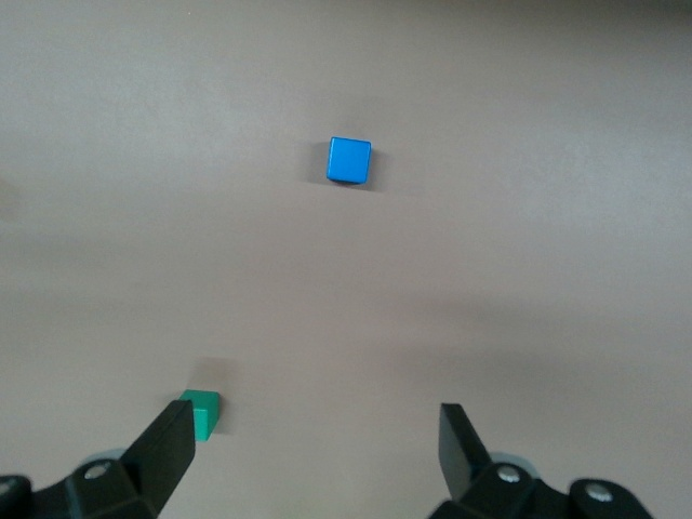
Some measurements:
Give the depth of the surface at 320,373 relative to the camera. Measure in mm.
The surface at 320,373 sits about 606 millimetres away.
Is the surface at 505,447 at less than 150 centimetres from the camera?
yep
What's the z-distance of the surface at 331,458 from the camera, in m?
The camera is 0.630 metres from the surface at 331,458.
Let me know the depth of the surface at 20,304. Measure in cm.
About 58.1 centimetres.
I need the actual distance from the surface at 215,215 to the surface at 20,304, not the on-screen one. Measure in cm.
30.7 centimetres or so.
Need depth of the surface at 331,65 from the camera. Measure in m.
Looks like 0.533 metres.
